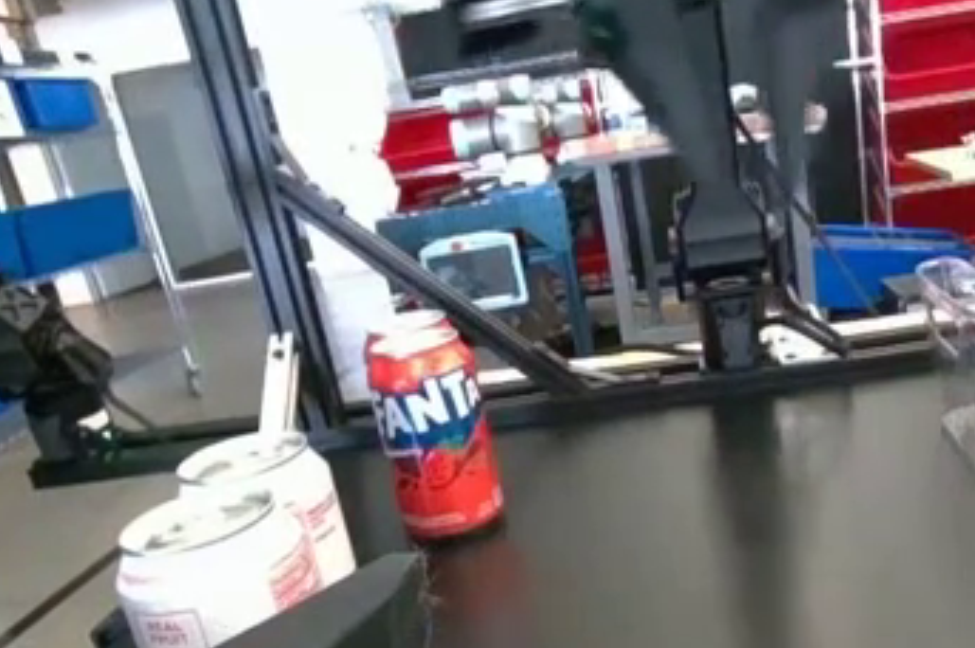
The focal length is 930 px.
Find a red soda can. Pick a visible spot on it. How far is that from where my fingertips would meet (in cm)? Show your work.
Where the fingertips would meet: at (718, 584), depth ≈ 10.9 cm
Red soda can: at (424, 365), depth ≈ 53.7 cm
Ahead = object depth - fingertip depth = 53.7 - 10.9 = 42.8 cm
Right of the fingertips ≈ -12.9 cm
Down from the fingertips ≈ -5.5 cm
Straight-line distance = √(ahead² + right² + down²) = √(42.8² + (-12.9)² + (-5.5)²) = 45.0 cm
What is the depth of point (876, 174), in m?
3.52
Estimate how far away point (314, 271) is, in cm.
76.7
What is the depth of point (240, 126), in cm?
70.1
